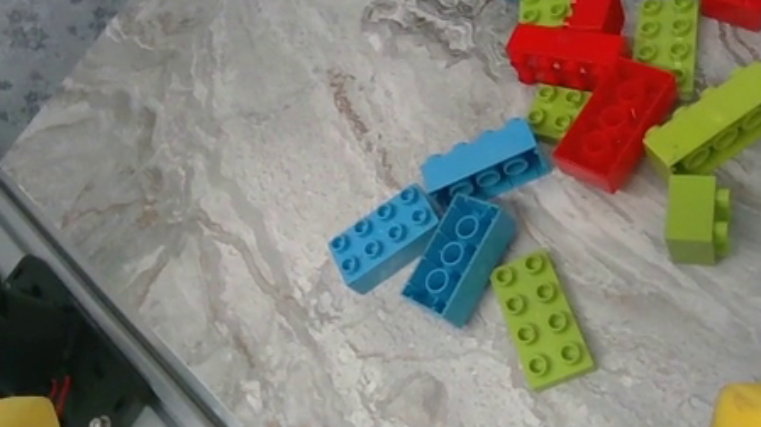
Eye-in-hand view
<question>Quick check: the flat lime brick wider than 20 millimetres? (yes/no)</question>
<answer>Yes.</answer>
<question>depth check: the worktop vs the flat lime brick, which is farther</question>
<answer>Of the pair the worktop and the flat lime brick, the one farther out is the worktop.</answer>
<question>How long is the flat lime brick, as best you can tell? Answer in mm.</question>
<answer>End to end, the flat lime brick spans about 64 millimetres.</answer>
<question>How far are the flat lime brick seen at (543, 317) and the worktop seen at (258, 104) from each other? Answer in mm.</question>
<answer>The 3D distance between the flat lime brick and the worktop comes to 279 millimetres.</answer>
